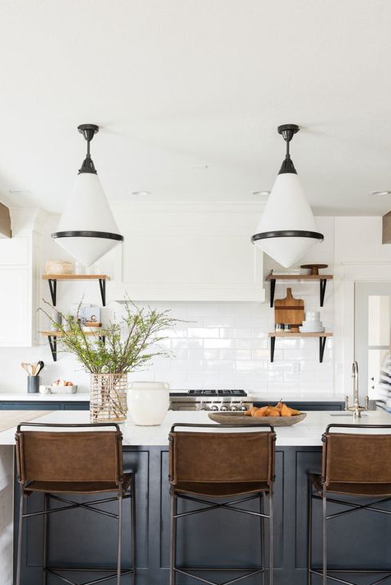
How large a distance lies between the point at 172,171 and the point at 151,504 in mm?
2589

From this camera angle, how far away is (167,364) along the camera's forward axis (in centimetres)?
649

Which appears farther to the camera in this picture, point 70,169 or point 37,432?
point 70,169

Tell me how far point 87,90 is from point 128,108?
1.02ft

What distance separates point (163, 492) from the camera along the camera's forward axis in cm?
342

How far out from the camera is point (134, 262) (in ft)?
20.1

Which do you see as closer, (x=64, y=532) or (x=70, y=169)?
(x=64, y=532)

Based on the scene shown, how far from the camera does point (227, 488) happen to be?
10.2 feet

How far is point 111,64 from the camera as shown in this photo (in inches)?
126

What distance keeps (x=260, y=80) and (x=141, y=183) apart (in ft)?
7.13

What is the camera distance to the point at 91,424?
10.8 feet

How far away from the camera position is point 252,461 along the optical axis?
3027 millimetres

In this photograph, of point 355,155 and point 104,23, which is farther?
point 355,155

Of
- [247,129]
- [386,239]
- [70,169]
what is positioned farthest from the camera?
[386,239]

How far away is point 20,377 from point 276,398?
8.35 ft

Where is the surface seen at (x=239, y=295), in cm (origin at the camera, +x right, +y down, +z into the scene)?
(40, 3, 614)

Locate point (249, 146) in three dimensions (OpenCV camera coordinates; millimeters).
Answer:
(349, -939, 4425)

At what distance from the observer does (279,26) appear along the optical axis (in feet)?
9.32

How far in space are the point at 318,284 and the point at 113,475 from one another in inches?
157

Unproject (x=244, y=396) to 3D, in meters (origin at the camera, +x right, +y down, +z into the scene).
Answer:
(0.44, 0.94, 6.04)

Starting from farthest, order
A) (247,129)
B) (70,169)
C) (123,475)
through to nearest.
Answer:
1. (70,169)
2. (247,129)
3. (123,475)

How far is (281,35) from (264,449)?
5.89 ft

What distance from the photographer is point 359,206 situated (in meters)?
6.19
